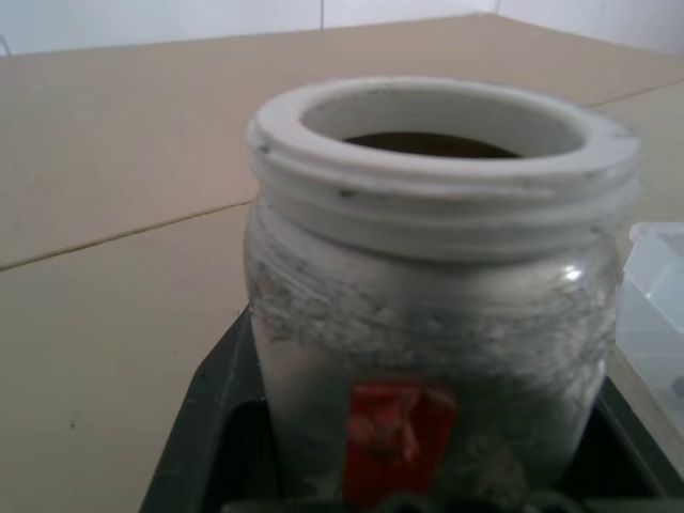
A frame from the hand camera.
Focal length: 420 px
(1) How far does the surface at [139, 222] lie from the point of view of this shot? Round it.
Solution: Approximately 0.21m.
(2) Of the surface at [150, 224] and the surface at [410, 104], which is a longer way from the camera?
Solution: The surface at [150, 224].
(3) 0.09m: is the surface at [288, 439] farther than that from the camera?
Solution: No.
